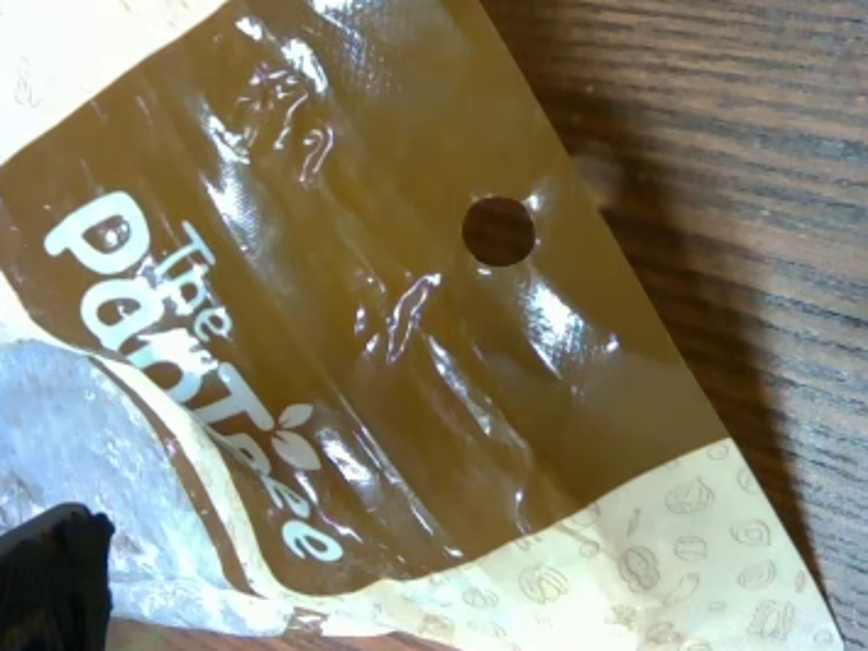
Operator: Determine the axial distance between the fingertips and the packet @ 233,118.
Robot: 24 millimetres.
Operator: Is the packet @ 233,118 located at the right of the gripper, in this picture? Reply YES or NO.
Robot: NO.
